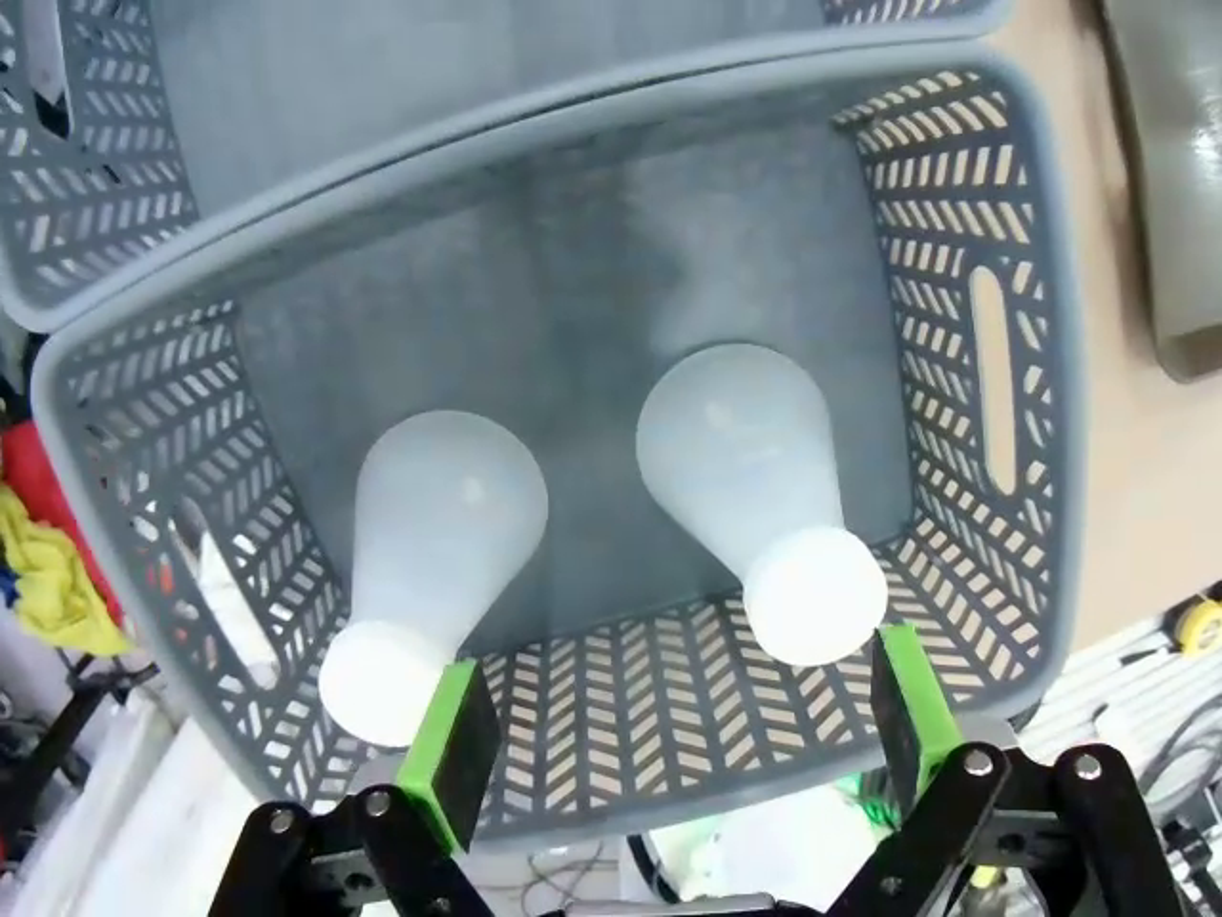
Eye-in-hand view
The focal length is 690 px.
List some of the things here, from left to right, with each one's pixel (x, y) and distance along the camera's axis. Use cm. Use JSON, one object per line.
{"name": "red cloth", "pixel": [27, 469], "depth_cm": 98.6}
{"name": "yellow cloth", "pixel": [58, 604], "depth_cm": 100.9}
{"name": "gray plastic basket", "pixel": [123, 121], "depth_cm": 20.3}
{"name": "white plastic bottle", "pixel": [451, 507], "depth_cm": 24.1}
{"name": "white plastic bottle", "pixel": [736, 442], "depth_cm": 23.4}
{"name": "gray plastic basket", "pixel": [890, 222], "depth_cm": 25.4}
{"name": "yellow tape measure", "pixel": [1198, 631], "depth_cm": 50.4}

